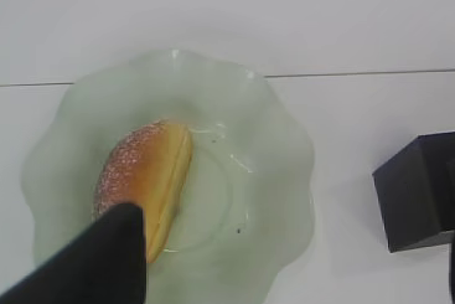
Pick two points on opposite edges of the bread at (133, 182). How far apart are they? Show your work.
Physical size ≈ 6.2 cm
Edges: (102, 172), (179, 197)
Apparent size = √((179 − 102)² + (197 − 172)²) = 81 px
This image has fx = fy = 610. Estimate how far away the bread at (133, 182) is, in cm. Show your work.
Distance from the camera = focal length × physical size / apparent size = 610 × 6.2 / 81 = 46.7 cm
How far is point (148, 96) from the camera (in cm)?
51.0
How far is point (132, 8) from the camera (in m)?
0.574
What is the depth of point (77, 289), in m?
0.086
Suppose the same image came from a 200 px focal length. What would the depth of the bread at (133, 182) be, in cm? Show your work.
Distance from the camera = focal length × physical size / apparent size = 200 × 6.2 / 81 = 15.3 cm
